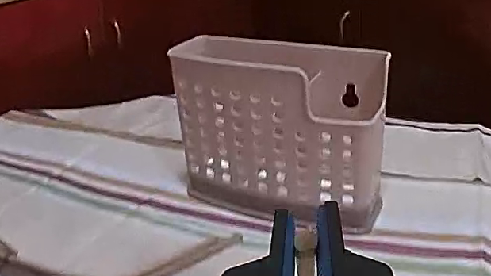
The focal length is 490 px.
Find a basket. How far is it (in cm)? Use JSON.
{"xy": [280, 122], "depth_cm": 38.2}
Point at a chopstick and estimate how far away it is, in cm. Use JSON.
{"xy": [6, 251], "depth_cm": 36.7}
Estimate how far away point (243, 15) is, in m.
1.157
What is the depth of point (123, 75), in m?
0.984
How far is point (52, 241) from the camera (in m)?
0.386
